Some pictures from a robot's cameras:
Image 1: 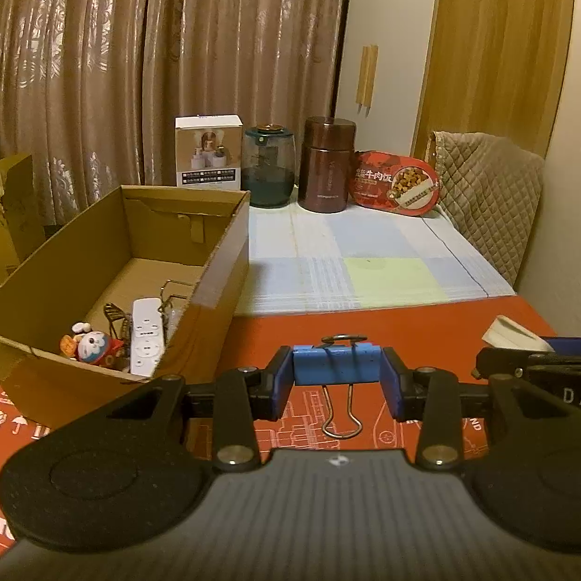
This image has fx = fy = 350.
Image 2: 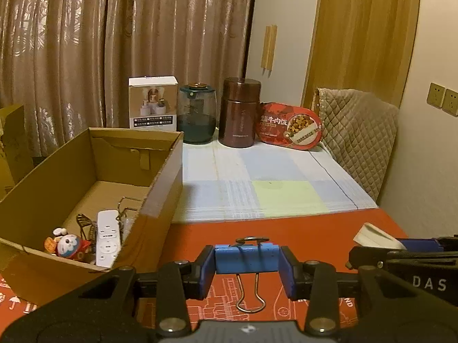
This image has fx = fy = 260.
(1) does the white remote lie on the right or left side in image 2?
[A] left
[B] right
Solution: A
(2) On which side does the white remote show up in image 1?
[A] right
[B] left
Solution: B
